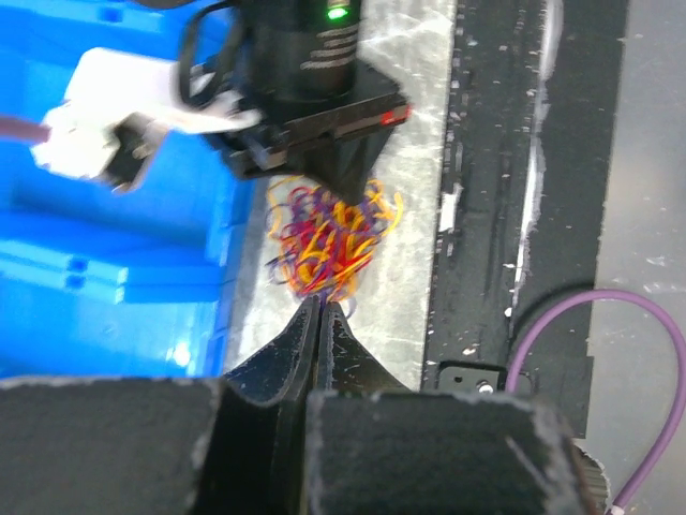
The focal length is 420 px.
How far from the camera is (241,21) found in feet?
0.57

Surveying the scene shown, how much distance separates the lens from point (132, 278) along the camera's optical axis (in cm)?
24.4

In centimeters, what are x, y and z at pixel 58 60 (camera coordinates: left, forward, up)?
(23.1, 33.8, 16.3)

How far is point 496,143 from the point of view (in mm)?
313

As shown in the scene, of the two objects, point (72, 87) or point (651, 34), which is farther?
point (651, 34)

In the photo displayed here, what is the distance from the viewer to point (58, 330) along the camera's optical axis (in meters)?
0.37

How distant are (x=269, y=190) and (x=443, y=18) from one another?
0.606 feet

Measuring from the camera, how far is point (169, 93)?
168 millimetres

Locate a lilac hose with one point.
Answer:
(680, 371)

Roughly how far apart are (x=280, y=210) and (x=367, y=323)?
4.52 inches

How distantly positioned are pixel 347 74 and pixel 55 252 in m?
0.20

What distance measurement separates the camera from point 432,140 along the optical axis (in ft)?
1.05

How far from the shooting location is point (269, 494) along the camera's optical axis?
0.197ft

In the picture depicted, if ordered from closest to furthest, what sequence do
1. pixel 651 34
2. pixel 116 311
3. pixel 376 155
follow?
pixel 376 155 < pixel 651 34 < pixel 116 311

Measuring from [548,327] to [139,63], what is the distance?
31.0cm

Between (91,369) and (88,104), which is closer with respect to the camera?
(88,104)

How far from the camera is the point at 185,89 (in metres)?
0.17

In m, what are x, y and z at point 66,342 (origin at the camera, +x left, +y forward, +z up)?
(0.248, 0.375, -0.074)
